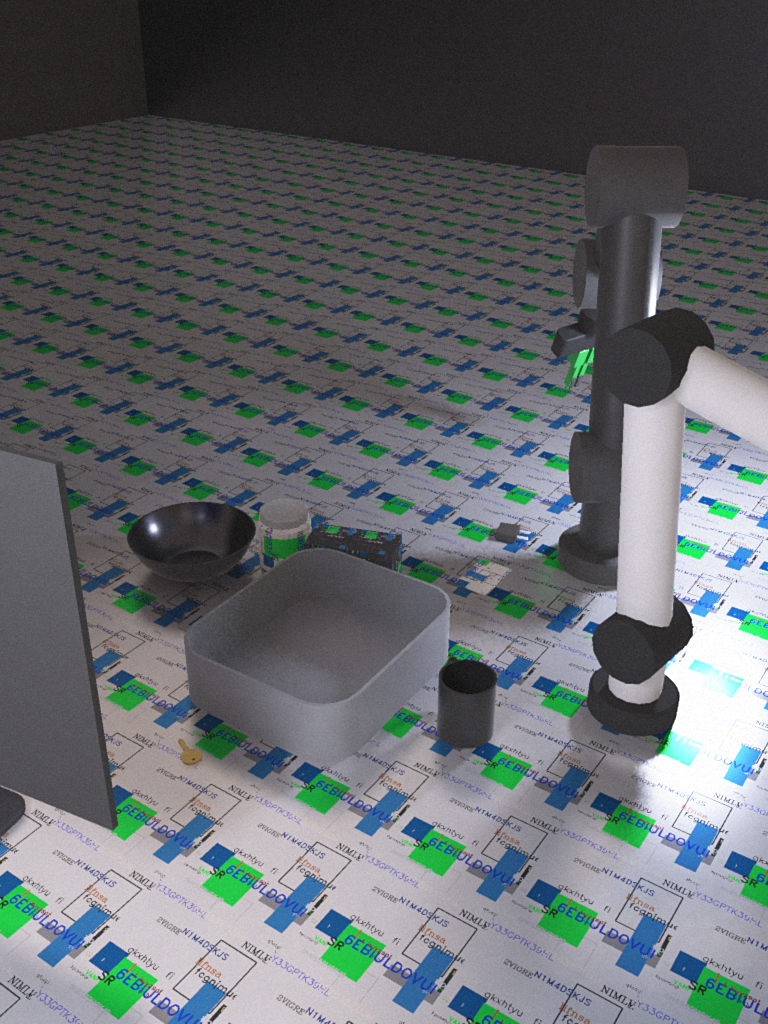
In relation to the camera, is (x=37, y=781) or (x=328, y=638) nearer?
(x=37, y=781)

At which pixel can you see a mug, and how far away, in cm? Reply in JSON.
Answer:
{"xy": [462, 710], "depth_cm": 124.9}

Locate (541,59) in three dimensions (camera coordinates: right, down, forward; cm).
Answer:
(60.3, -173.3, 407.4)

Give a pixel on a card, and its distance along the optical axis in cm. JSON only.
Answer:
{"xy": [483, 577], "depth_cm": 160.8}

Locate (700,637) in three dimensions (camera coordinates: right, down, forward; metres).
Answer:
(0.440, 0.175, 1.480)

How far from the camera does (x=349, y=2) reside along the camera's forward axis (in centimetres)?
444.1

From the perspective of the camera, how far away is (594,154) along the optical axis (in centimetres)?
143.8

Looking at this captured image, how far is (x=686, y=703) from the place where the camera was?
1354mm

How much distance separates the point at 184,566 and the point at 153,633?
106mm

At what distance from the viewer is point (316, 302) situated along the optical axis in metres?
2.753

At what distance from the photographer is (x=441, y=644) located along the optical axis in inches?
54.85

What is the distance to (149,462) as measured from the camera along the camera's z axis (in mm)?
1938

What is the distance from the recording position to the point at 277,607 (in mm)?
1502

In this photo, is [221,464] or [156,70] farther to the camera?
[156,70]

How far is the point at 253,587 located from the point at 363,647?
17.0 centimetres

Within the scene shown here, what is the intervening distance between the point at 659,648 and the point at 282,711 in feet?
1.461

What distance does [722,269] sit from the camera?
120.04 inches

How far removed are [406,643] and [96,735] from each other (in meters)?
0.600

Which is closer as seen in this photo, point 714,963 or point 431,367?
point 714,963
